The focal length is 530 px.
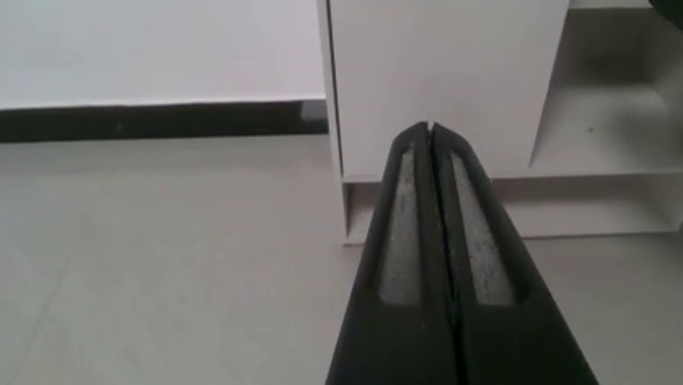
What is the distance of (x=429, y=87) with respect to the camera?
0.510m

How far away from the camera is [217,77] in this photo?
77.2 cm

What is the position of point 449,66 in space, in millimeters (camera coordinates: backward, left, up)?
(-493, -103, 121)

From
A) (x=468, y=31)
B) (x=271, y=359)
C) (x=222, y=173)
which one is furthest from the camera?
(x=222, y=173)

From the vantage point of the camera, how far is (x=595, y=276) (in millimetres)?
652

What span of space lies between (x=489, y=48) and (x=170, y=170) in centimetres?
50.9

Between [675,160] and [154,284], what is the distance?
646 millimetres

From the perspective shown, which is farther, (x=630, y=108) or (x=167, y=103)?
(x=167, y=103)

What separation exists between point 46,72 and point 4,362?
389 mm

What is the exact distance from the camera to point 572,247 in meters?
0.685

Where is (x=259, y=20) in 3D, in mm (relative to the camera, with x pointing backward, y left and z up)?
(-708, 109, 231)

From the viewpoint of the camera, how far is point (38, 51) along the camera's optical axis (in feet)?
2.442

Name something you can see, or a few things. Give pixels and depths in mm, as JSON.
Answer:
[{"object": "floor", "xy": [111, 291], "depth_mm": 670}]

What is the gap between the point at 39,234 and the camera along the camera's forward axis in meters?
0.734

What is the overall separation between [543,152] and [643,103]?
0.555 feet

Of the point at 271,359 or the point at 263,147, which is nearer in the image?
the point at 271,359

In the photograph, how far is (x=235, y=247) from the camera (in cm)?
70.4

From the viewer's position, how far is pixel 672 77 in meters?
0.622
